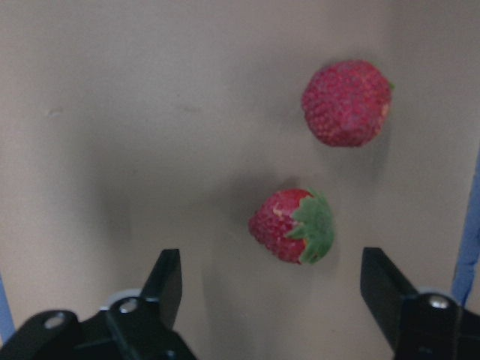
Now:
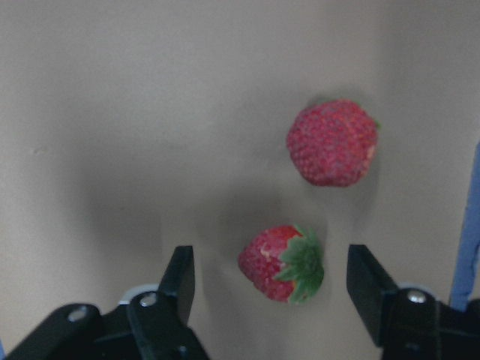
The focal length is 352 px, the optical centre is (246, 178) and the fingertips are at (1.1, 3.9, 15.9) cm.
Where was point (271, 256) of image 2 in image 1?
[284, 215]
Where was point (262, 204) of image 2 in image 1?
[274, 168]
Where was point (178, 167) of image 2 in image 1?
[192, 130]
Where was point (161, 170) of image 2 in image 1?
[175, 133]
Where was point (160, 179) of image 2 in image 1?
[173, 142]
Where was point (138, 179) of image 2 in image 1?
[152, 142]
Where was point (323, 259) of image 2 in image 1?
[333, 224]
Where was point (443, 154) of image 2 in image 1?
[453, 120]
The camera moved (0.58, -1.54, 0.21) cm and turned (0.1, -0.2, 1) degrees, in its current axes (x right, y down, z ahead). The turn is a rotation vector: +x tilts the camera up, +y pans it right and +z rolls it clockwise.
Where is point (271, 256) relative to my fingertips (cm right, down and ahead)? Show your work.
In image 1: (284, 215)
Lens distortion: small
Without the rotation = (284, 215) rotated by (-0.1, 0.2, -1) degrees = (286, 215)
Shift in y = 215 - 256 = -41 px
Pixels from centre = 215 - 178 = 37 px
Depth = (focal length · move down - pixels from centre · move ahead) / shift = (352 · (-1.54) - 37 · 0.21) / (-41) = (-542.08 - 7.77) / (-41) = -549.85 / (-41) = 13.4 cm
Right of the camera = (x - centre x) · depth / focal length = (271 - 246) · 13.4 / 352 = 1.0 cm
Down from the camera = (y - centre y) · depth / focal length = (256 - 178) · 13.4 / 352 = 3.0 cm
From the fingertips = (right, down, depth) - fingertips = (1.0, 3.0, 13.4) - (1.1, 3.9, 15.9) = (-0.1, -0.9, -2.5) cm
Between the fingers? maybe
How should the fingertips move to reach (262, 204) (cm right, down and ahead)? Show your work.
In image 1: (274, 168)
Lens distortion: small
Without the rotation = (274, 168) rotated by (-0.1, 0.2, -1) degrees = (275, 168)
Shift in y = 168 - 204 = -36 px
Pixels from centre = 168 - 178 = -10 px
Depth = (focal length · move down - pixels from centre · move ahead) / shift = (352 · (-1.54) - (-10) · 0.21) / (-36) = (-542.08 - (-2.1)) / (-36) = -539.98 / (-36) = 15.0 cm
Right of the camera = (x - centre x) · depth / focal length = (262 - 246) · 15.0 / 352 = 0.7 cm
Down from the camera = (y - centre y) · depth / focal length = (204 - 178) · 15.0 / 352 = 1.1 cm
From the fingertips = (right, down, depth) - fingertips = (0.7, 1.1, 15.0) - (1.1, 3.9, 15.9) = (-0.4, -2.8, -0.9) cm
Between the fingers? no
